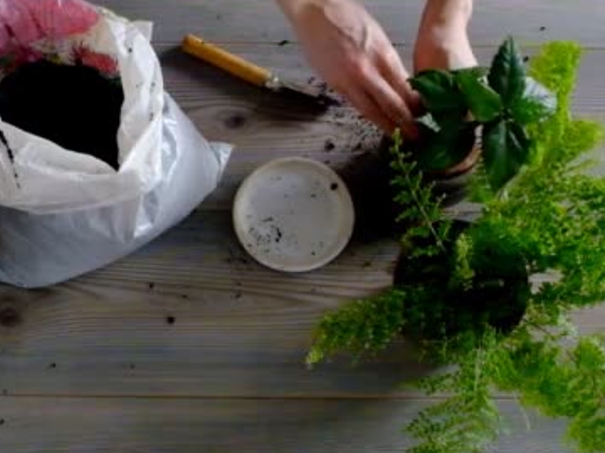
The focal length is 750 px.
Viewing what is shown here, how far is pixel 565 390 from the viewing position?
62 centimetres

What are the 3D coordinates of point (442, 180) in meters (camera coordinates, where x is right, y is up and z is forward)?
(0.13, 0.04, 0.73)

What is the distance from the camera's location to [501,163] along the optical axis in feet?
1.85

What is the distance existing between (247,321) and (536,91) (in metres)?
0.44

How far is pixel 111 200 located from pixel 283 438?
34cm

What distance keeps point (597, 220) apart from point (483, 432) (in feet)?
0.64

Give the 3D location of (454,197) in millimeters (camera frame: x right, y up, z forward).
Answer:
(164, 32, 819)

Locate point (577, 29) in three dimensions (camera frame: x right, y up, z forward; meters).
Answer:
(0.35, 0.25, 0.98)

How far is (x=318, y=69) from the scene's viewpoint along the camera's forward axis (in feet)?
2.49

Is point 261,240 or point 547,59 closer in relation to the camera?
point 547,59

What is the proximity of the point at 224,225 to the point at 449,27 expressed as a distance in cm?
34

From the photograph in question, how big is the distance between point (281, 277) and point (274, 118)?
0.65 feet

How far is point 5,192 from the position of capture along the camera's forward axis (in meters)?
0.73

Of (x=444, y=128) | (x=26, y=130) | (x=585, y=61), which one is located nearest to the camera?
(x=444, y=128)

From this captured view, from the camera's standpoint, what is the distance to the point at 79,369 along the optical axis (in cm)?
86

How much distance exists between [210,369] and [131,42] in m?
0.38

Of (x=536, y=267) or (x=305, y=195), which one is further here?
(x=305, y=195)

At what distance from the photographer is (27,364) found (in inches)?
34.0

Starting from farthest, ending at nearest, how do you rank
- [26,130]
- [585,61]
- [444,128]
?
[585,61] → [26,130] → [444,128]

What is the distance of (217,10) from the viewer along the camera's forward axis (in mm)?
960

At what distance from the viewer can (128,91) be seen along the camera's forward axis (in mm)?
733

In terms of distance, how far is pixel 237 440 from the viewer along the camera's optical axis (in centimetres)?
86

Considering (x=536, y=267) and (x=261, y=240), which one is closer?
(x=536, y=267)
